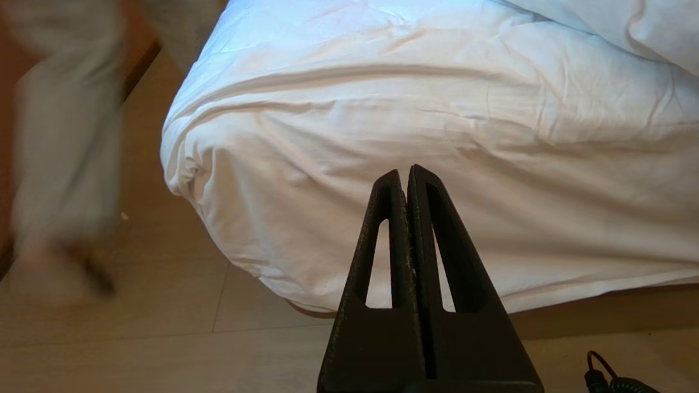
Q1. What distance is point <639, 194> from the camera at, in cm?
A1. The camera is 44 cm from point <639, 194>.

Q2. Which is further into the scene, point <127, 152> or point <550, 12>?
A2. It would be point <127, 152>.

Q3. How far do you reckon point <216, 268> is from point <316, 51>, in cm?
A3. Approximately 69 cm.

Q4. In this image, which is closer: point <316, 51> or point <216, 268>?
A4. Point <316, 51> is nearer.

